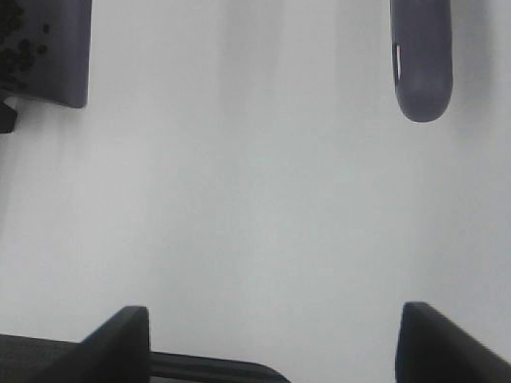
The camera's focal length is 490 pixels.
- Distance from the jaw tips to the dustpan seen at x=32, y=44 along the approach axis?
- 37.5 centimeters
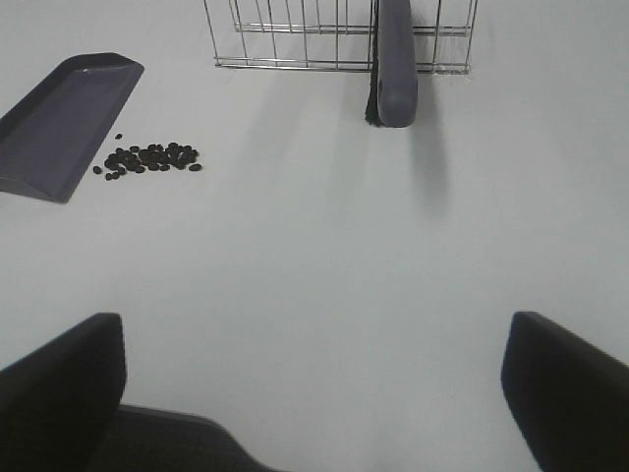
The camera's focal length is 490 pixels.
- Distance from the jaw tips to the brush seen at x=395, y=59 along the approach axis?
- 26.7 centimeters
